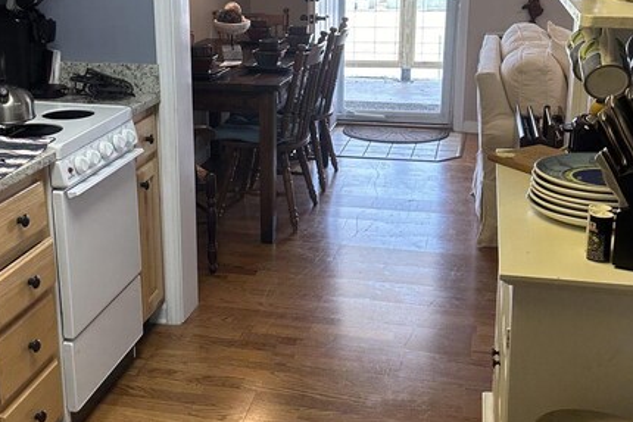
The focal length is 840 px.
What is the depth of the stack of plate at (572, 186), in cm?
189.3
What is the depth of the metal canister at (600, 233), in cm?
168.0
